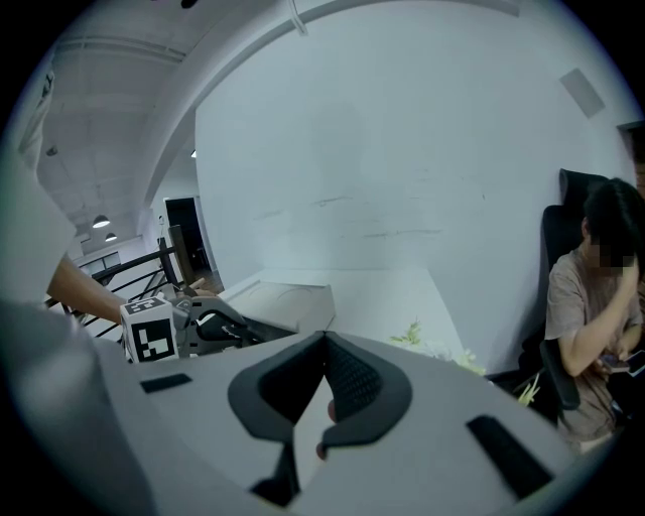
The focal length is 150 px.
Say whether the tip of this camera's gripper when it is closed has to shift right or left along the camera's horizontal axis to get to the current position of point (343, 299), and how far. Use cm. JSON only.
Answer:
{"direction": "right", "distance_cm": 6.2}

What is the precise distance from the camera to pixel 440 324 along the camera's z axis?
0.850ft

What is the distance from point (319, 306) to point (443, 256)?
0.476 metres

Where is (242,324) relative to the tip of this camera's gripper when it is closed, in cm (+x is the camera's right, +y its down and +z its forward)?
(-14.8, 7.2, 15.2)

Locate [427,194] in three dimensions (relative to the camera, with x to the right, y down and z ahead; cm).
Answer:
(34.5, -21.5, 42.6)

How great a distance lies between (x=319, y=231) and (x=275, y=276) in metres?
0.295

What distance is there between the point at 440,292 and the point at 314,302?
1.677 ft

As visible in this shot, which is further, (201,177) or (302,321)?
(201,177)

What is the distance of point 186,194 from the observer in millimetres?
3520

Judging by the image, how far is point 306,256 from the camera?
2.284 ft

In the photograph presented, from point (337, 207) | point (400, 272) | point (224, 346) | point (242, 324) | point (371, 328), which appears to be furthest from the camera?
point (337, 207)

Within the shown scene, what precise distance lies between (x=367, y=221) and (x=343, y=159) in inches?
9.71

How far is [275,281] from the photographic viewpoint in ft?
2.077

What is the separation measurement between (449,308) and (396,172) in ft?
1.834

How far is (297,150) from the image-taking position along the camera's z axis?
0.554 metres

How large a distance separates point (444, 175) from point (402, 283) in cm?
38.4

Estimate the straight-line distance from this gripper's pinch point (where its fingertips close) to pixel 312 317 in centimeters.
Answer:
17.1

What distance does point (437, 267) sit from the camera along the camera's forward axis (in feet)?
1.574

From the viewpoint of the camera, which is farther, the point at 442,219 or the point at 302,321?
the point at 442,219

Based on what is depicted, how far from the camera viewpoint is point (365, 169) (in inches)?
19.05

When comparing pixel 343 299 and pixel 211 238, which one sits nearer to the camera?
pixel 343 299

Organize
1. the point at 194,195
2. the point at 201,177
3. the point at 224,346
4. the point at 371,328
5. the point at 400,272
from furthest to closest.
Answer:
the point at 194,195 > the point at 201,177 > the point at 400,272 > the point at 371,328 > the point at 224,346

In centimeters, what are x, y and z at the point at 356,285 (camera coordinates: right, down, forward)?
(10.7, 8.9, 49.2)

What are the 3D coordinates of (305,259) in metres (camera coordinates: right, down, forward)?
(-0.083, 0.004, 0.703)

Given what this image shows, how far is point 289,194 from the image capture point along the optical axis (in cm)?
63.2

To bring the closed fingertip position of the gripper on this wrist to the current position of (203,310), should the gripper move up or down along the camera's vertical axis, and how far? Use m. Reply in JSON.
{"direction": "down", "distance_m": 0.030}

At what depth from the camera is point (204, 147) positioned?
78.7cm
